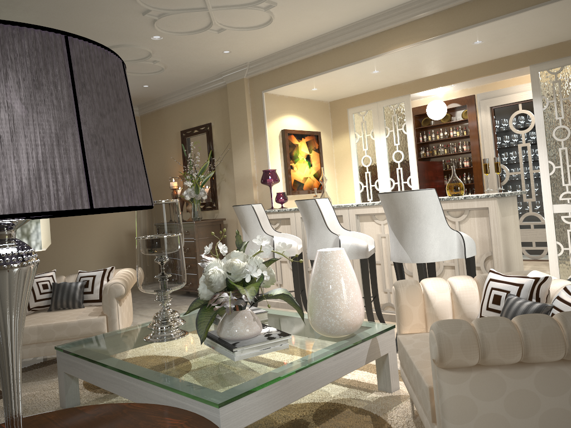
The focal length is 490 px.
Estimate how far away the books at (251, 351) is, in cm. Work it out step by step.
Opposite edges: (204, 343), (289, 345)
Actual size ≈ 37.6 cm
Size in pixels = √((289 - 204)² + (345 - 343)²) = 85 px
Depth = focal length · actual size / size in pixels = 490 · 37.6 / 85 = 216.8 cm
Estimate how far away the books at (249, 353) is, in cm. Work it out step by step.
Opposite edges: (205, 343), (288, 346)
Actual size ≈ 37.0 cm
Size in pixels = √((288 - 205)² + (346 - 343)²) = 83 px
Depth = focal length · actual size / size in pixels = 490 · 37.0 / 83 = 218.4 cm
